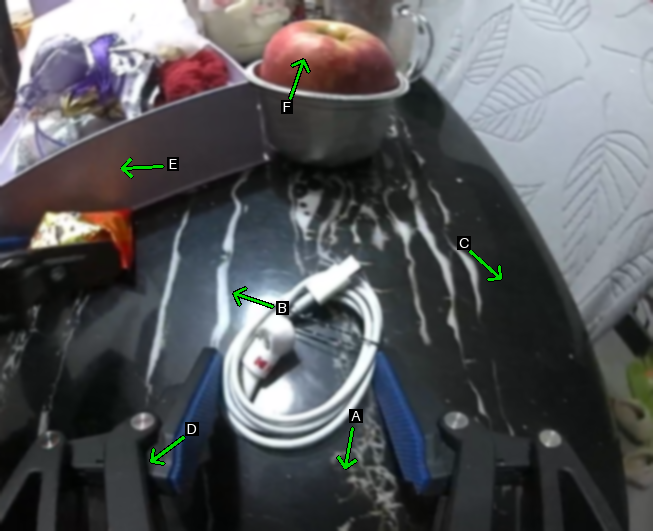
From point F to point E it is 12 cm.
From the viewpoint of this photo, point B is 15 cm away.
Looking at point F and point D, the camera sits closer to point D.
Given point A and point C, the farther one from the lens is point C.
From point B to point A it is 9 cm.
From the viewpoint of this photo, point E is 16 cm away.
